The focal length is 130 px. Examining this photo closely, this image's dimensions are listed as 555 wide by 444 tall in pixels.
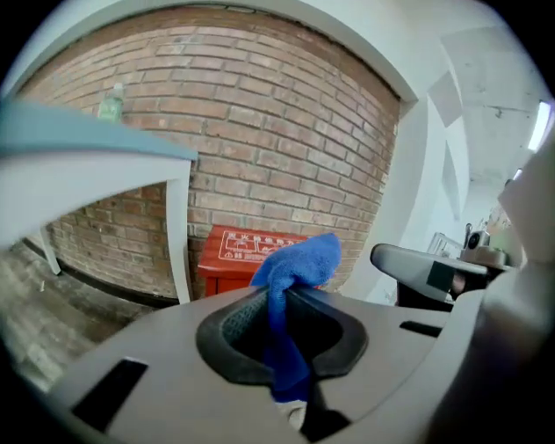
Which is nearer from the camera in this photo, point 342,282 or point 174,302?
point 174,302

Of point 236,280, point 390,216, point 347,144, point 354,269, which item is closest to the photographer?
point 236,280

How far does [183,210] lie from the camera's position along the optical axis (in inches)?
14.79

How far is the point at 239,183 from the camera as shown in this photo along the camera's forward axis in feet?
1.464

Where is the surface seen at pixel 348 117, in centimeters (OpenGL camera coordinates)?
(31.1, 46.2, -45.2)

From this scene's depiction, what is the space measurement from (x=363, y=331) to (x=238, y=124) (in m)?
0.526

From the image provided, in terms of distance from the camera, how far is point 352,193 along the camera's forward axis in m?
0.599

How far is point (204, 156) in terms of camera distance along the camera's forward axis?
1.251ft

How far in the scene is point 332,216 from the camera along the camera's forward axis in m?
0.611

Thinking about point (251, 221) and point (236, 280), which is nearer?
point (236, 280)

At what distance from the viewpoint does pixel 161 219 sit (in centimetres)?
40.3

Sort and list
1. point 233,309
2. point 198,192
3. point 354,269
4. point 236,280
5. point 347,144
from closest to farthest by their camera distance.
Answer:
point 233,309
point 236,280
point 198,192
point 347,144
point 354,269

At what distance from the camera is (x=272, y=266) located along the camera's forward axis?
4.10 inches

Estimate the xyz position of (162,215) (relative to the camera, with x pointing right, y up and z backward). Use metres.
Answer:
(-0.423, 0.022, -0.401)

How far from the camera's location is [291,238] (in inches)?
19.05

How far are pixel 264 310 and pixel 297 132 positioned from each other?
1.743 ft

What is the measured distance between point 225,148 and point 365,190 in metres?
0.684

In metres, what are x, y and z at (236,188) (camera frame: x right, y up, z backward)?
(-0.144, 0.118, -0.450)

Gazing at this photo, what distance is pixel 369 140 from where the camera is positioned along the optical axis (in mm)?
518

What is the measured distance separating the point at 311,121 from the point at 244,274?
1.848ft

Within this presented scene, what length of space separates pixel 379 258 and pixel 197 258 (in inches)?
23.52

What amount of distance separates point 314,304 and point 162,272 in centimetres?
70.3

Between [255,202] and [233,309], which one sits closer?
[233,309]
